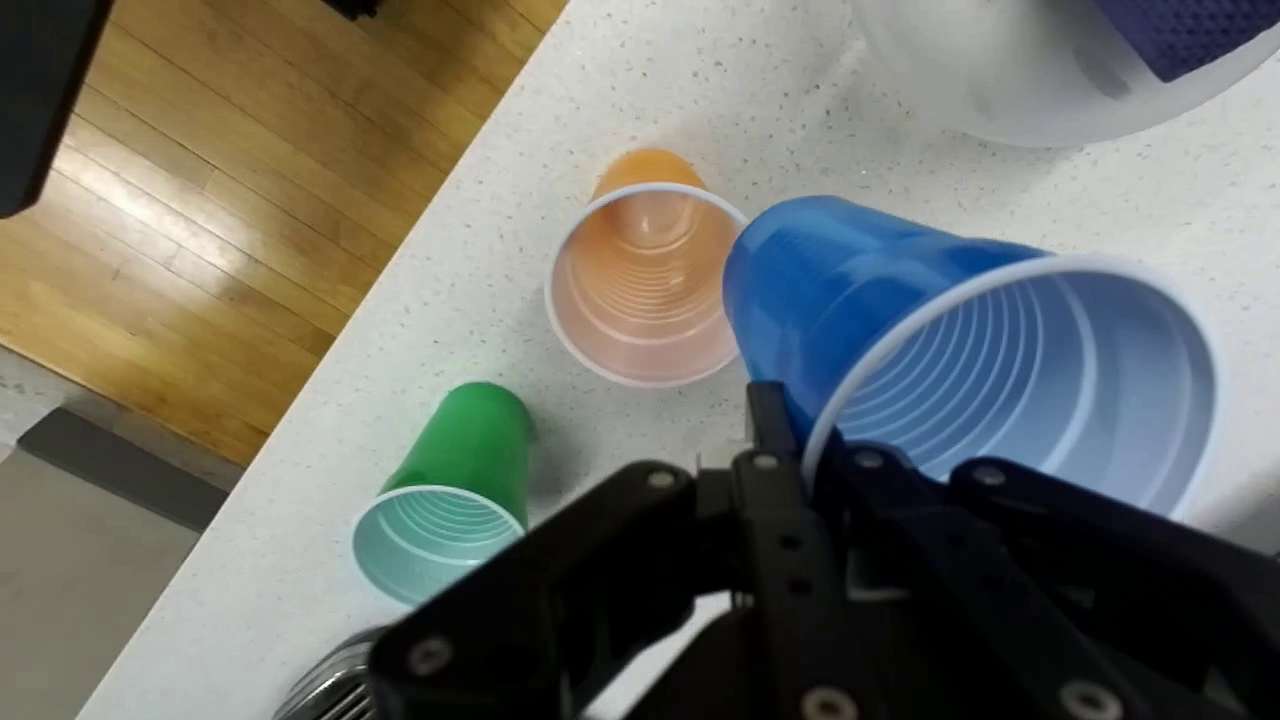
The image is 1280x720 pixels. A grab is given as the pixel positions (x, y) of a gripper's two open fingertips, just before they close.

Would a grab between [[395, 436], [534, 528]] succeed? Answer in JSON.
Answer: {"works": true}

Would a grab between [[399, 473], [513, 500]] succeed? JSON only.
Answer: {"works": false, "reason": "too_narrow"}

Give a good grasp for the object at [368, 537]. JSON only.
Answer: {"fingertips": [[359, 486], [528, 531]]}

